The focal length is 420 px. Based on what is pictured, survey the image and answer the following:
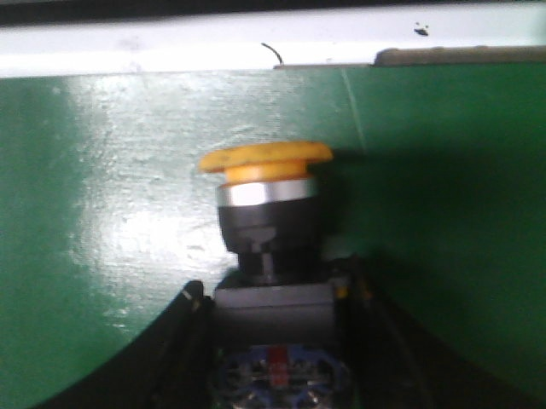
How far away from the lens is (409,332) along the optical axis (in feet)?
0.27

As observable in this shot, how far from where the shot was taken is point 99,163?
14.4 centimetres

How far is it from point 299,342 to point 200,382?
33 millimetres

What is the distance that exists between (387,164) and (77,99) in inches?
4.22

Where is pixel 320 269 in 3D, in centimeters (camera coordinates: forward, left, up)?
(10.8, -1.3, -1.9)

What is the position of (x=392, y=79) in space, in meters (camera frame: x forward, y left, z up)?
(0.135, -0.039, 0.037)

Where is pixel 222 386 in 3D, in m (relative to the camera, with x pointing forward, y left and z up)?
(0.085, 0.010, -0.038)

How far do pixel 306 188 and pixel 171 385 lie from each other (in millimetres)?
55

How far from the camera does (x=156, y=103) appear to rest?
0.469ft

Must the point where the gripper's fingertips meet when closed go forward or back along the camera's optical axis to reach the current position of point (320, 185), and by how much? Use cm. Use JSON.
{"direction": "forward", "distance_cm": 2.0}

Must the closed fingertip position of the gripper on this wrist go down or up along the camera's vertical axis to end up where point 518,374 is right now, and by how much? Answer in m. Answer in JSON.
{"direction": "down", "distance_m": 0.022}

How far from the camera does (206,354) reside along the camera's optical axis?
0.253 ft

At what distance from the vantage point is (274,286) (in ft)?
0.32

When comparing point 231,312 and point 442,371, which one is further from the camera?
point 231,312

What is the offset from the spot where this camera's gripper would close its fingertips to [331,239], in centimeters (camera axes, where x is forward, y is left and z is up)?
(1.9, -1.7, 1.7)

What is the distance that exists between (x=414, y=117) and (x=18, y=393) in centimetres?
16.2

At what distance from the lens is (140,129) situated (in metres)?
0.14

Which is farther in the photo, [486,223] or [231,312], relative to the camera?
[486,223]

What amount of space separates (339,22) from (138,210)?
9.3cm

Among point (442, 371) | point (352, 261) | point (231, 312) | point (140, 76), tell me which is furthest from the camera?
point (140, 76)

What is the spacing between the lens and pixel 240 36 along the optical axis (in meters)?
0.15

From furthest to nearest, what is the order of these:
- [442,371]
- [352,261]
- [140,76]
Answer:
[140,76] → [352,261] → [442,371]

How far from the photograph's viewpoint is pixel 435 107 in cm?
13.3

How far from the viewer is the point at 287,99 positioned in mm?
138

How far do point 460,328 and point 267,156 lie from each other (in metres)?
0.08

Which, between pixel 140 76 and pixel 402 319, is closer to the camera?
pixel 402 319

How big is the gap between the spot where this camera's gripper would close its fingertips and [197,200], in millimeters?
47
